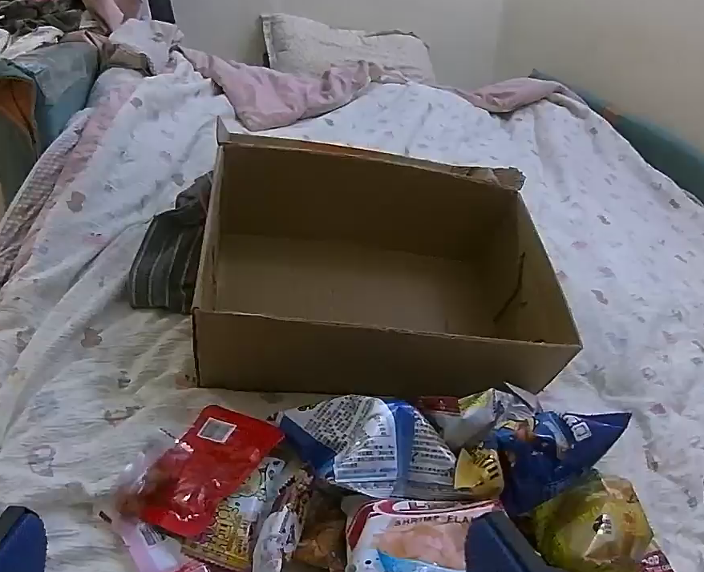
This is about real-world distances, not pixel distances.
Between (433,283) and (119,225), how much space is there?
1.113ft

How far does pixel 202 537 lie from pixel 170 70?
0.89m

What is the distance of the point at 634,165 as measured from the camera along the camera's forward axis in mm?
1108

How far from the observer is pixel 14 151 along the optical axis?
50.4 cm

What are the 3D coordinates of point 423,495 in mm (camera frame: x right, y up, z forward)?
(44, -115, 260)

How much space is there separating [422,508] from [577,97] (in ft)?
4.74

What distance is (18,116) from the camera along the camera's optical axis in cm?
47.4

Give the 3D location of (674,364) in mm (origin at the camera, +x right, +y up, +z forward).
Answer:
(385, -69, 488)

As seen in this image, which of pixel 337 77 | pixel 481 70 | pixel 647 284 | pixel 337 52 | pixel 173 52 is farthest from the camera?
pixel 481 70

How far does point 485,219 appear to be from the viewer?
484 millimetres

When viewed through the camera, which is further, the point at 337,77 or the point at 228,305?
the point at 337,77

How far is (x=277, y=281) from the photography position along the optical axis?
1.461 feet

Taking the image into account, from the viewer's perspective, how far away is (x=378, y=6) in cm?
168.7

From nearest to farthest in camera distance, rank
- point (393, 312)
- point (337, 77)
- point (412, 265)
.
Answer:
point (393, 312) < point (412, 265) < point (337, 77)

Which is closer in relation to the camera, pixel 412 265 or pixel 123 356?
pixel 123 356

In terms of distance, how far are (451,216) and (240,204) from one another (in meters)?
0.20

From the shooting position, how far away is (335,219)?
0.47 meters

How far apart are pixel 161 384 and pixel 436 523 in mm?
229

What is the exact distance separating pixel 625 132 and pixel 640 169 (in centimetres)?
21.4

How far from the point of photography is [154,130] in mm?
654

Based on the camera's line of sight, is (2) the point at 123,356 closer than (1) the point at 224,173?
Yes

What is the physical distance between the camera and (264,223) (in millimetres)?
469

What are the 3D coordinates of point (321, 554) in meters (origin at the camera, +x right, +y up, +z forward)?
(-0.011, -0.136, 0.226)
